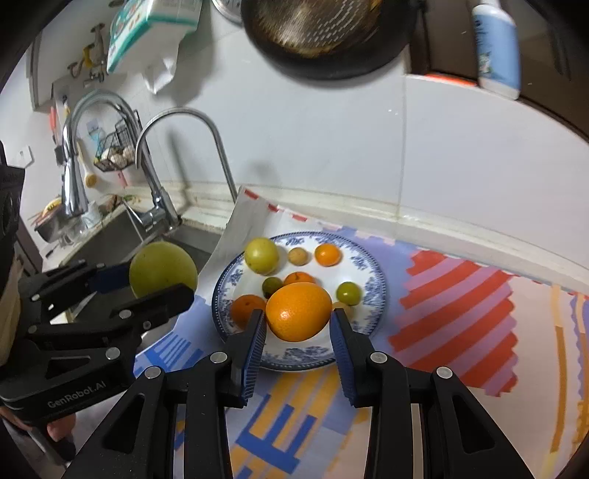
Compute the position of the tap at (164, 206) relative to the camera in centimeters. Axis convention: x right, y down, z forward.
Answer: (-31.6, -11.1, 46.4)
